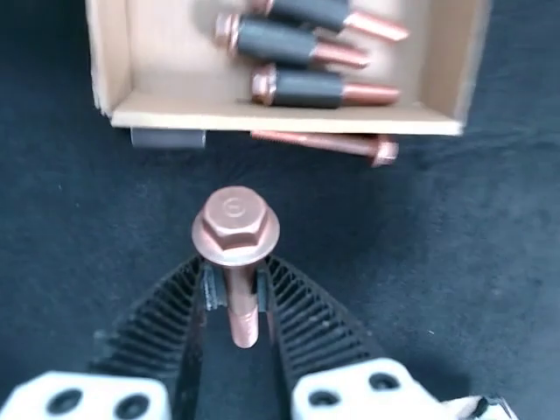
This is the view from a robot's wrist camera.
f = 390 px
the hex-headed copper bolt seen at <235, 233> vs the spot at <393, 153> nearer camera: the hex-headed copper bolt seen at <235, 233>
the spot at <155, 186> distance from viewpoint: 21.5 cm
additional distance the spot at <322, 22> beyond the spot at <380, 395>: 11.6 cm
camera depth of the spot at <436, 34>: 19.5 cm
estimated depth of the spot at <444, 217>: 22.7 cm
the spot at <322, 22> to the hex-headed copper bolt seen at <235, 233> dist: 13.3 cm
